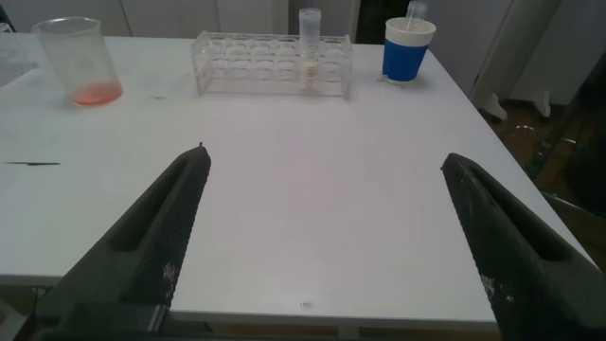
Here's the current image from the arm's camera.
If the paper cup at <407, 44> and the test tube at <308, 17> got mixed up and traded places, where would the test tube at <308, 17> sit relative to the paper cup at <407, 44> afterward, left or right?
a: left
b: right
-> b
If the photo were cut vertically halfway between the test tube at <308, 17> and the paper cup at <407, 44>, would the paper cup at <407, 44> be on the left or right piece?
a: left
b: right
-> b
